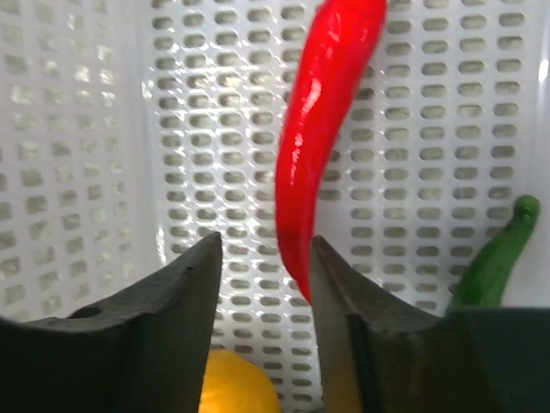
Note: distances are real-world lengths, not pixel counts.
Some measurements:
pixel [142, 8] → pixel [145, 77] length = 1.3 in
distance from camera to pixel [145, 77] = 7.5 in
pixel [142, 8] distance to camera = 7.2 in
